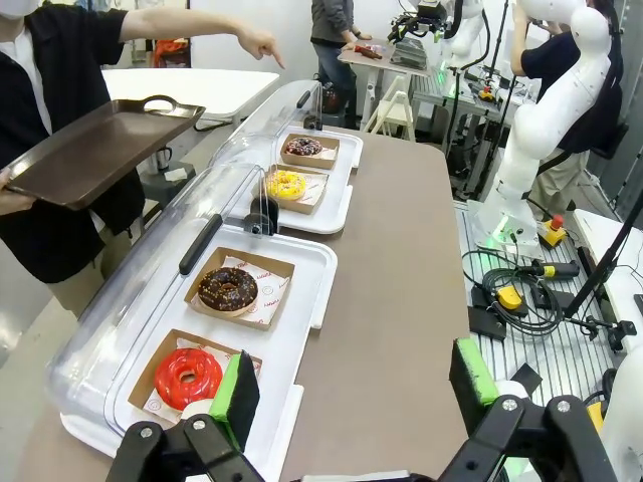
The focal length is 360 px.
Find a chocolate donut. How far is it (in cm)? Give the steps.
Pixel: (228, 290)
Edges: (201, 281), (255, 299)
Size in pixels = √((255 − 201)² + (299 − 281)²) = 57 px
Physical size ≈ 8.9 cm
Depth = focal length × physical size / size in pixels = 360 × 8.9 / 57 = 56.2 cm
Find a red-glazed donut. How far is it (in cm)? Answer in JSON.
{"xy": [186, 362], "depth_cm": 43.6}
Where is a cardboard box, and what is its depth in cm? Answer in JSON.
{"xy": [311, 161], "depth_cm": 88.7}
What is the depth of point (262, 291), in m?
0.576
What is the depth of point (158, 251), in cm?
40.3
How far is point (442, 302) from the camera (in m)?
0.612
